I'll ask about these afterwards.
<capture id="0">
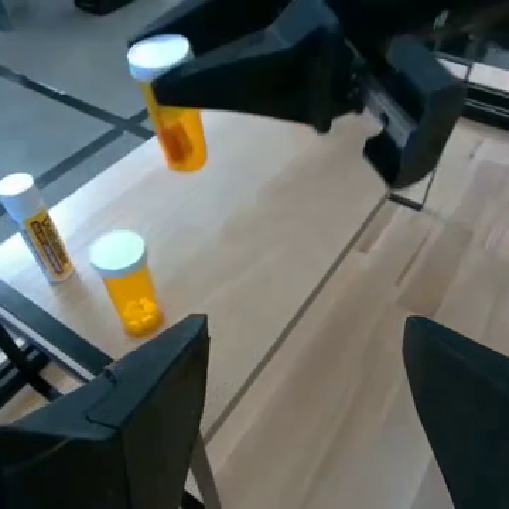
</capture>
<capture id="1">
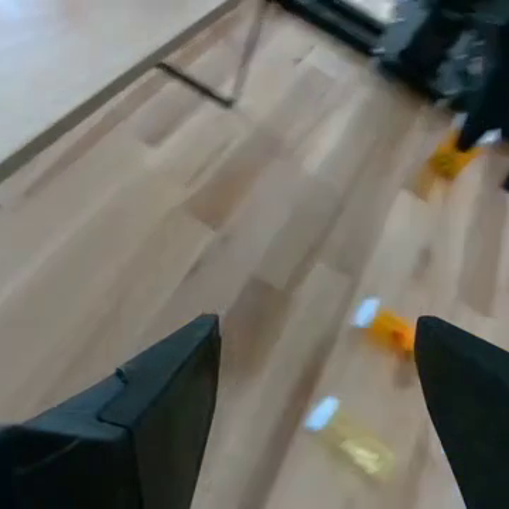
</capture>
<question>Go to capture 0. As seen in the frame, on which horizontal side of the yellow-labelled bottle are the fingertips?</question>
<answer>Right</answer>
